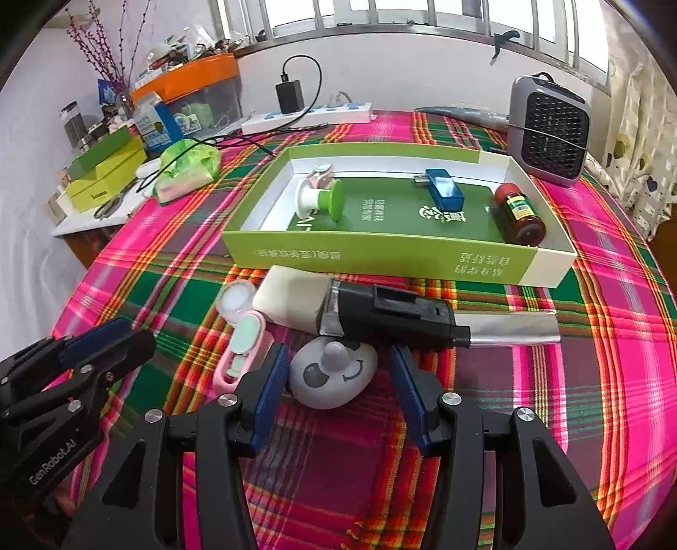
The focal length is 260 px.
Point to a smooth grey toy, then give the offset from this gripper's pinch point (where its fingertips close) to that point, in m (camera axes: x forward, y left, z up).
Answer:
(334, 374), offset (-0.021, 0.002, -0.002)

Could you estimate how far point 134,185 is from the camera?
403 millimetres

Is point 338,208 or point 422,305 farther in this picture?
point 338,208

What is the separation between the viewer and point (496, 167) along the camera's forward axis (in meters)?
0.21

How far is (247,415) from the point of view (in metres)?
0.07

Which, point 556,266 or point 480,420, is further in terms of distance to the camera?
point 556,266

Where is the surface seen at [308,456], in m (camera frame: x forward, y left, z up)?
(0.102, 0.013, -0.080)

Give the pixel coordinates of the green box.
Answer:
(381, 253)

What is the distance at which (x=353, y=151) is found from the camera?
0.24 metres

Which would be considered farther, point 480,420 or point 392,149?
point 392,149

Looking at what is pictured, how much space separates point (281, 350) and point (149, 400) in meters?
0.11

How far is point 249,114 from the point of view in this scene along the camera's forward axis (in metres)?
0.62

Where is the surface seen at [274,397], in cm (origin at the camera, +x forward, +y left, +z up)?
(9.0, 2.3, -4.3)

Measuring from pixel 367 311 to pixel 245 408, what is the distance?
0.07 metres

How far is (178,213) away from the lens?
26.5 cm

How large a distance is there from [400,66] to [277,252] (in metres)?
0.61

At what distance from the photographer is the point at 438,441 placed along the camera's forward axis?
0.06 metres

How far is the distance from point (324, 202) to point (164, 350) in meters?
0.16

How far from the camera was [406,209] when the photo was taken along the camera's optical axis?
0.21 m
